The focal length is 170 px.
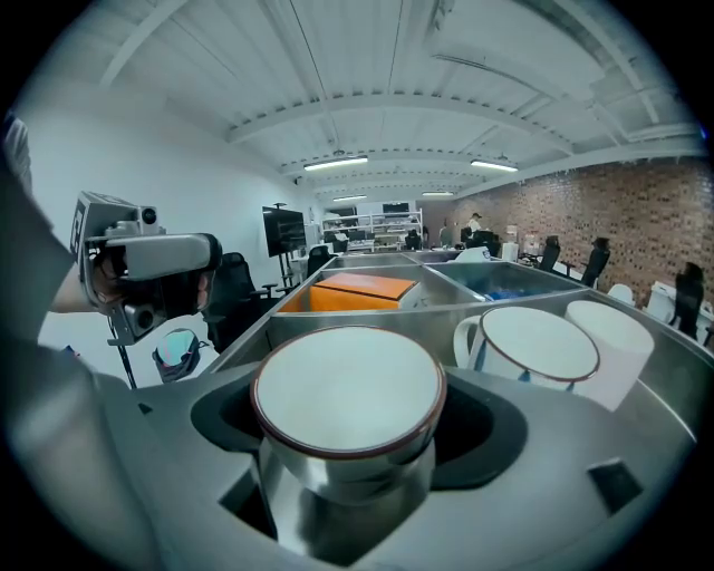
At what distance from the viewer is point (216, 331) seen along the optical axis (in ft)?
3.970

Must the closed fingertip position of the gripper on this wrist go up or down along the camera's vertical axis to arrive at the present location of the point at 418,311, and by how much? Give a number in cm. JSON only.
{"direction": "up", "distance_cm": 2.8}

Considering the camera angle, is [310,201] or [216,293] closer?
[216,293]

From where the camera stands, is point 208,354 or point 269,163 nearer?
point 208,354

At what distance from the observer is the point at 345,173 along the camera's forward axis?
4.046 meters

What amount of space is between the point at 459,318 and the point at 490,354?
78 mm

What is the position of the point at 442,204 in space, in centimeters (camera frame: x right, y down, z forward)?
(267.4, -240.7, 446.6)

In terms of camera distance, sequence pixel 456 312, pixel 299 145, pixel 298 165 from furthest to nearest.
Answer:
pixel 298 165 → pixel 299 145 → pixel 456 312

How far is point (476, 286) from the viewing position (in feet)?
1.118

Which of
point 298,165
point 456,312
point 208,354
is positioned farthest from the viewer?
point 298,165

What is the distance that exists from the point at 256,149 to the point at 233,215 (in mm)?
1453

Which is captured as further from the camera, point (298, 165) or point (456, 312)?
point (298, 165)

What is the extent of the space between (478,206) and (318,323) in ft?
19.029

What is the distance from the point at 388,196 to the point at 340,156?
1.911 m

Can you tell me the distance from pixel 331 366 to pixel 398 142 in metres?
3.798

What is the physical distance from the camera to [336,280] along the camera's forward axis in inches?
11.34

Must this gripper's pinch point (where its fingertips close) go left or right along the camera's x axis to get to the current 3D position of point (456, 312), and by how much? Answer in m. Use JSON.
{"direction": "right", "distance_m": 0.104}

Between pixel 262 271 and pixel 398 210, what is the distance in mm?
3900

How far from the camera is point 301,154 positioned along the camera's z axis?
9.368 ft

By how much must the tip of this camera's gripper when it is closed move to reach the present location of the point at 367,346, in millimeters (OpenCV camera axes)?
(14, -20, -21)

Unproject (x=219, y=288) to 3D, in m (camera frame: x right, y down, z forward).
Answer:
(-1.438, 0.041, 1.533)

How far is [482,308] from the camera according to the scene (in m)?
0.139

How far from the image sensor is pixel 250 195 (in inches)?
91.86

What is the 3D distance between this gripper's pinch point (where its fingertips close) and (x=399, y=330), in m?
0.069

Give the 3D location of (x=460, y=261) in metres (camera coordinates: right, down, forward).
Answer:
(0.245, -0.053, 0.348)

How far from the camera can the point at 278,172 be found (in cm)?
314.2

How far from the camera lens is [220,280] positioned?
1570 millimetres
